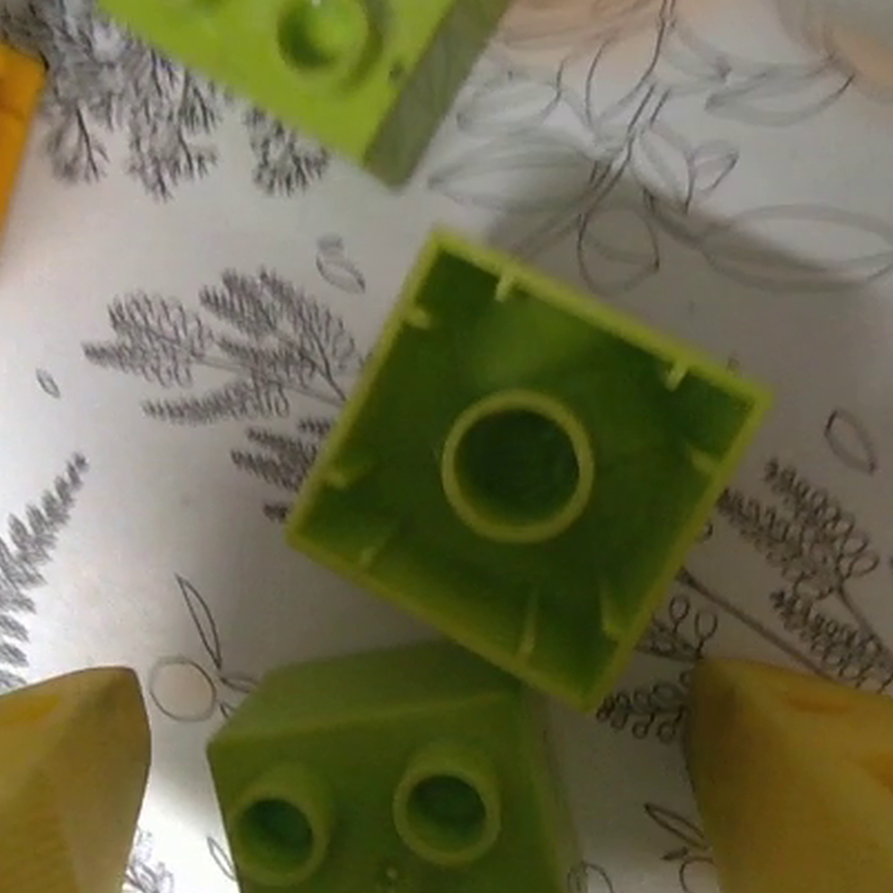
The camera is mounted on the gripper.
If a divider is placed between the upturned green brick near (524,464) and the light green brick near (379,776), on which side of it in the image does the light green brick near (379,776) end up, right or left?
left
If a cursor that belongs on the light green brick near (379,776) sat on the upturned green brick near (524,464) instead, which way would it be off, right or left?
right
